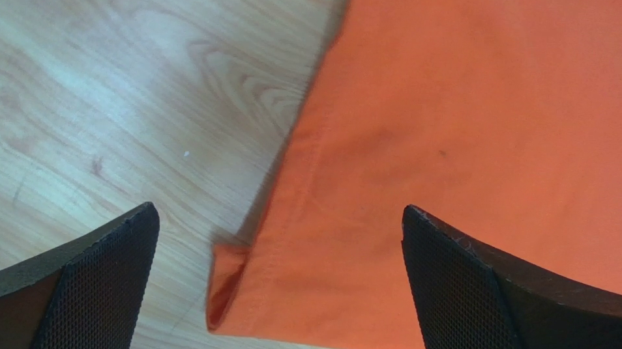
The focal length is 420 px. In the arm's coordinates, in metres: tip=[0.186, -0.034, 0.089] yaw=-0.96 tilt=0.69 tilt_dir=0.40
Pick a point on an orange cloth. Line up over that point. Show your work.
Orange cloth: pixel (497, 113)
Spot straight below the gripper: (253, 163)
Error right in the picture ≈ 0.145 m
Error up in the picture ≈ 0.027 m
Picture right, in the arm's axes = (cos(yaw), sin(yaw)) = (cos(-0.96), sin(-0.96)) = (0.574, -0.819)
Picture up, in the arm's axes = (-sin(yaw), cos(yaw)) = (0.819, 0.574)
Move = error right × picture right + error up × picture up = 0.145 × (0.574, -0.819) + 0.027 × (0.819, 0.574) = (0.105, -0.103) m
Target = tip + move = (0.186, -0.034) + (0.105, -0.103) = (0.291, -0.137) m
Distance to move = √(0.105² + (-0.103)²) = 0.147 m
Lined up already (within 0.02 m)? 0.147 ≥ 0.02, so no
